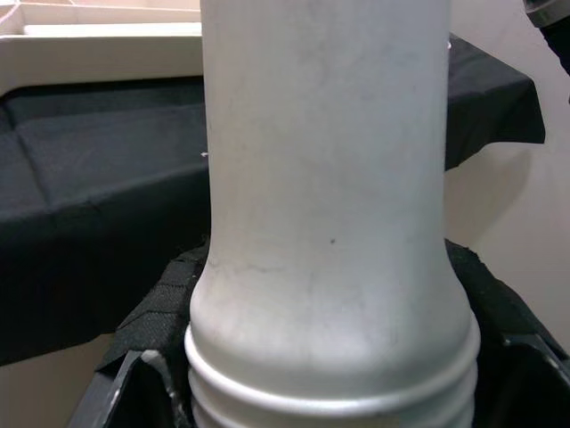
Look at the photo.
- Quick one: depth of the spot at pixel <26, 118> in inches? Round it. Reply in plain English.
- In camera coordinates, the spot at pixel <26, 118> has a depth of 9 in.
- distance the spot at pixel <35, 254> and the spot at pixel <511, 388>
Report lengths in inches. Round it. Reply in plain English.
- The Euclidean distance from the spot at pixel <35, 254> to the spot at pixel <511, 388> measures 8 in.
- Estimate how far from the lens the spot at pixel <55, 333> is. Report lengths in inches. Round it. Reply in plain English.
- The picture puts the spot at pixel <55, 333> at a depth of 8 in.
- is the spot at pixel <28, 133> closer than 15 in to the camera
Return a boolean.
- true
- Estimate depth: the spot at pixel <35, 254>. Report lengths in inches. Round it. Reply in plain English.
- In this image, the depth of the spot at pixel <35, 254> is roughly 7 in.
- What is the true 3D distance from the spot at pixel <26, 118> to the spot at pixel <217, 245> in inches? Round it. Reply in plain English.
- The Euclidean distance from the spot at pixel <26, 118> to the spot at pixel <217, 245> measures 9 in.
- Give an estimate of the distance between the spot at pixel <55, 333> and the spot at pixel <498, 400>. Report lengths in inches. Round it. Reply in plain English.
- The Euclidean distance from the spot at pixel <55, 333> to the spot at pixel <498, 400> measures 9 in.
